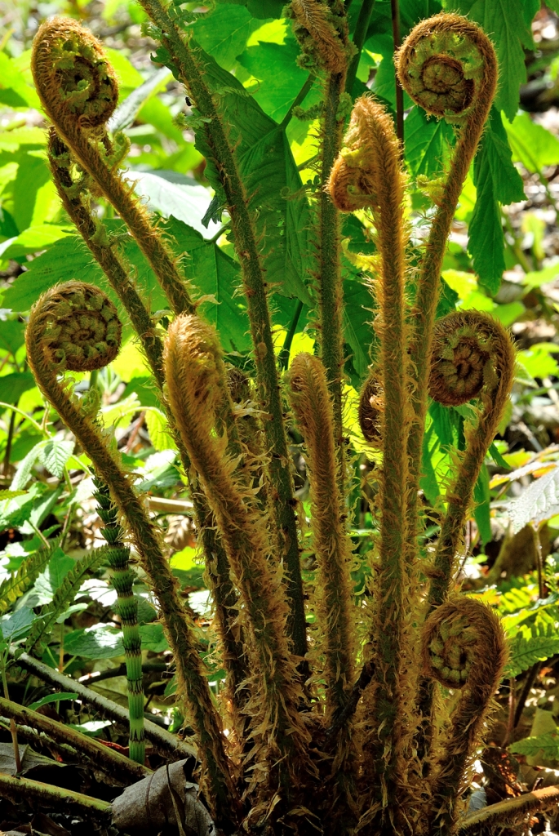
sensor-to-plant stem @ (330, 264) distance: 57.2 cm
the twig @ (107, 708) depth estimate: 66.2 cm
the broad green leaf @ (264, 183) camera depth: 67.0 cm
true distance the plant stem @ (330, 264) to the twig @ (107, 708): 27.1 cm
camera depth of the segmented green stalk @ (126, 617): 61.4 cm
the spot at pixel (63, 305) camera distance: 52.5 cm
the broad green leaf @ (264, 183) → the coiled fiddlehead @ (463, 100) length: 17.1 cm
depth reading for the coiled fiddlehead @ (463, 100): 52.3 cm
